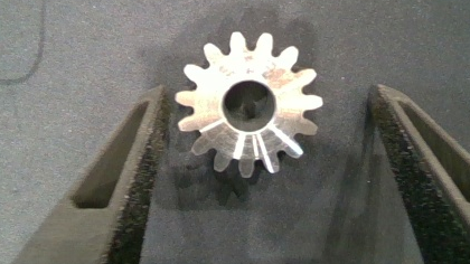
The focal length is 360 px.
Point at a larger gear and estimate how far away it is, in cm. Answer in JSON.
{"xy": [247, 101], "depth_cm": 11.4}
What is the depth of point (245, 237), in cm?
13.7
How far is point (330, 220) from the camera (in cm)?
13.7
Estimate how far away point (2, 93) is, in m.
0.128
